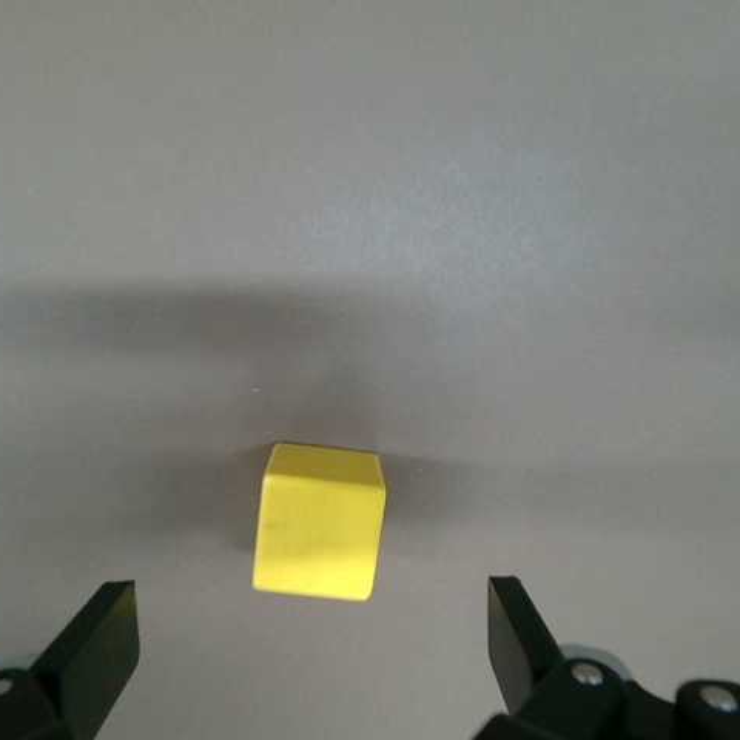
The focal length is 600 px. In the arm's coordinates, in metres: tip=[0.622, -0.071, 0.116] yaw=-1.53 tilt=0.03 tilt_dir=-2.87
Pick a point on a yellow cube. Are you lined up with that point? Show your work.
Yellow cube: pixel (316, 521)
Going straight down, the gripper lands at: (322, 496)
Gap right in the image ≈ -0.002 m
Gap up in the image ≈ -0.010 m
Image right, in the arm's axes = (cos(yaw), sin(yaw)) = (cos(-1.53), sin(-1.53)) = (0.041, -0.999)
Image up, in the arm's axes = (-sin(yaw), cos(yaw)) = (0.999, 0.041)
Move = gap right × image right + gap up × image up = -0.002 × (0.041, -0.999) + (-0.010) × (0.999, 0.041) = (-0.010, 0.002) m
New position = tip + move = (0.622, -0.071) + (-0.010, 0.002) = (0.612, -0.069) m
Length of the move = √((-0.010)² + 0.002²) = 0.010 m
Lined up (within 0.02 m)? 0.010 < 0.02, so yes
